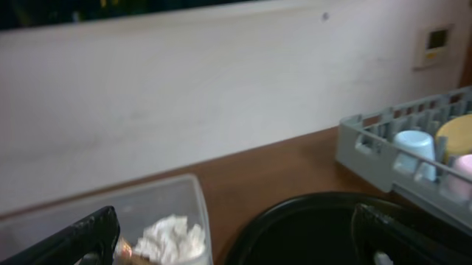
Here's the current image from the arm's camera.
The pink cup located at (459,187), relative to the gripper: left side or right side?

Right

how far till the fingertips are even with the pink cup located at (459,187)

Approx. 20.2 centimeters

